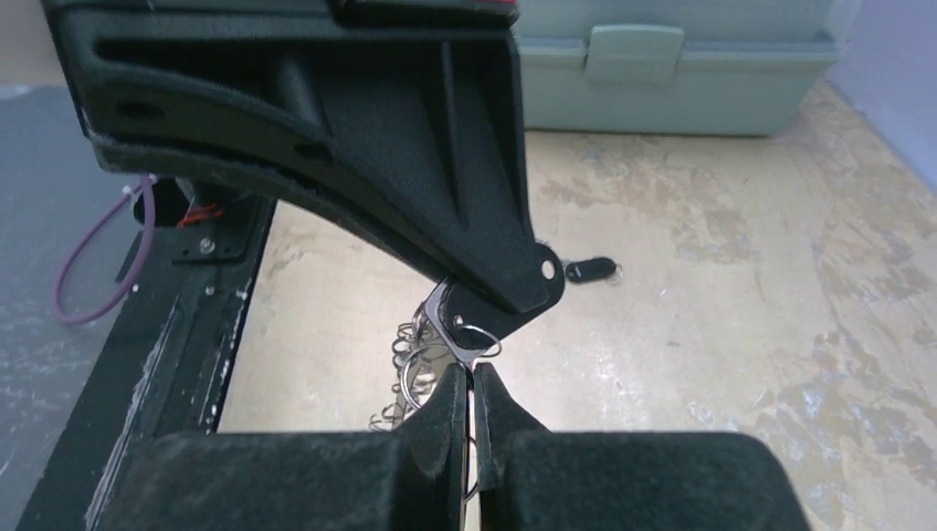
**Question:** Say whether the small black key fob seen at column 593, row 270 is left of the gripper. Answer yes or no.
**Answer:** no

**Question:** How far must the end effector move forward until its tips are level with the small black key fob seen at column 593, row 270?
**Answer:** Around 22.5 centimetres to go.

